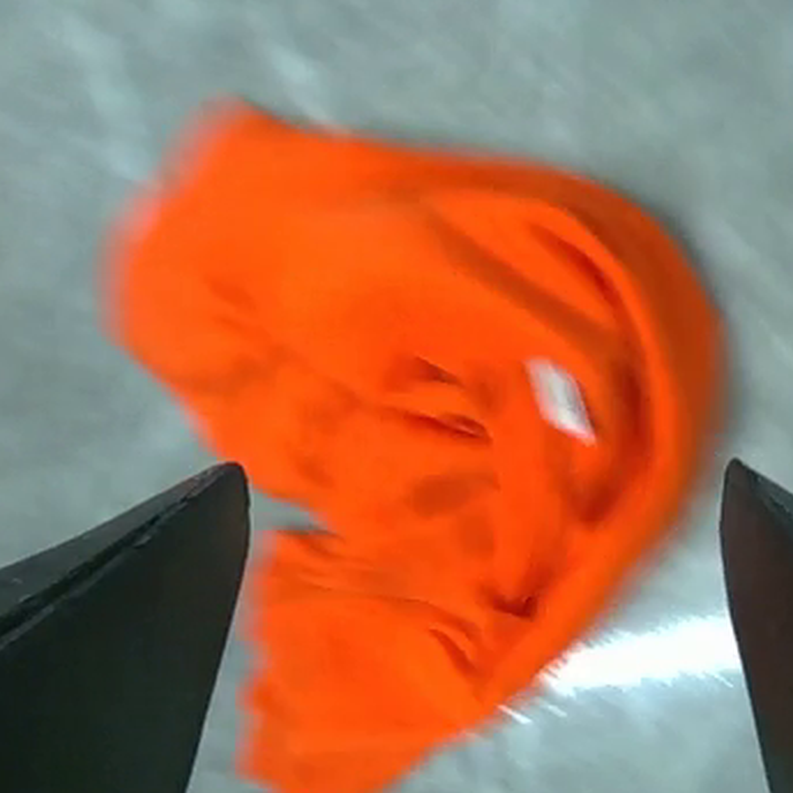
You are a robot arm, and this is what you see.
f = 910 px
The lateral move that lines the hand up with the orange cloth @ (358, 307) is 5.8 centimeters to the left.
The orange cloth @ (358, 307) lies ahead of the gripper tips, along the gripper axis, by 17.4 centimeters.
